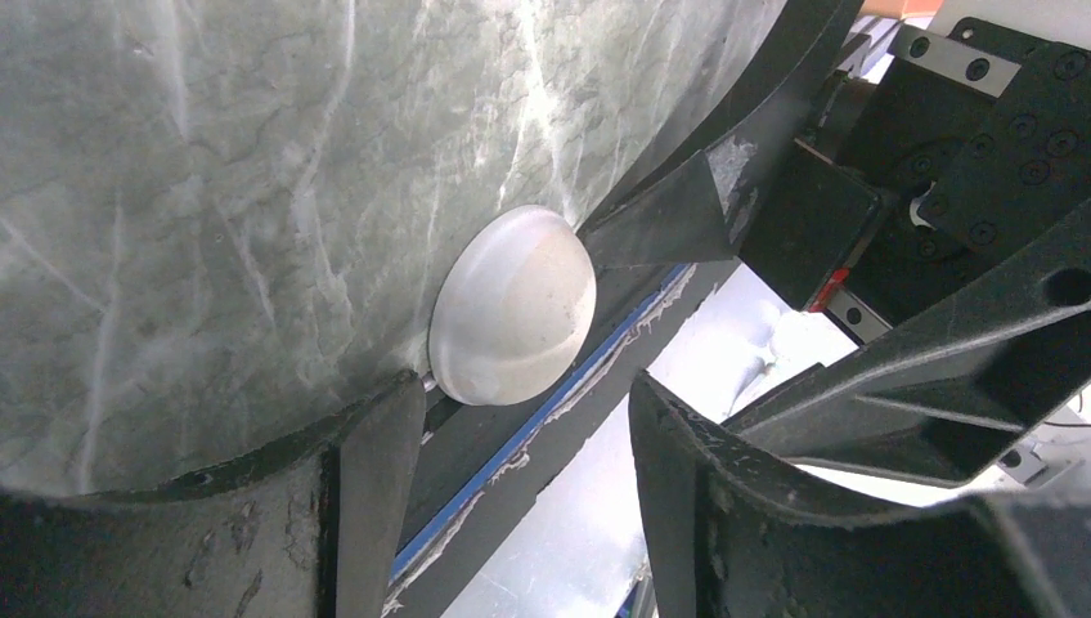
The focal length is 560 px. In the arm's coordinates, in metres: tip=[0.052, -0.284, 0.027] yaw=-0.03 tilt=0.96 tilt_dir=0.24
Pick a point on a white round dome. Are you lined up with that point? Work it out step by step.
White round dome: pixel (512, 314)
Going straight down, the gripper lands at: (501, 367)
Error right in the image ≈ 0.007 m
Error up in the image ≈ 0.014 m
Image right, in the arm's axes = (cos(yaw), sin(yaw)) = (cos(-0.03), sin(-0.03)) = (1.000, -0.030)
Image up, in the arm's axes = (-sin(yaw), cos(yaw)) = (0.030, 1.000)
Move = error right * image right + error up * image up = 0.007 * (1.000, -0.030) + 0.014 * (0.030, 1.000) = (0.007, 0.014) m
Target = tip + move = (0.052, -0.284) + (0.007, 0.014) = (0.059, -0.270) m
Distance to move = sqrt(0.007^2 + 0.014^2) = 0.016 m
Lined up (within 0.02 m)? 0.016 < 0.02, so yes
